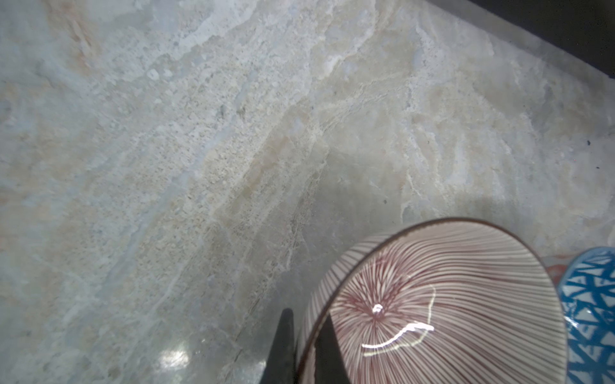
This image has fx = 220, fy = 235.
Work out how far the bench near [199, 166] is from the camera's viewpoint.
around 12.4 centimeters
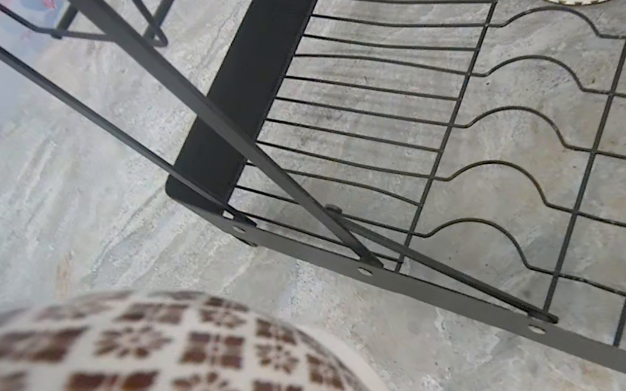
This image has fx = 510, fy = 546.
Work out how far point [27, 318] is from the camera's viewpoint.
around 6.9 centimeters
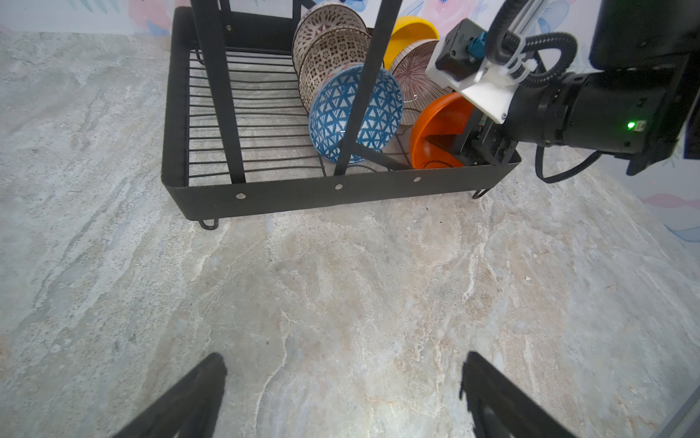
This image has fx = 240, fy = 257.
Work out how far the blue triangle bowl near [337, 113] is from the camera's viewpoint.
around 28.1 centimeters
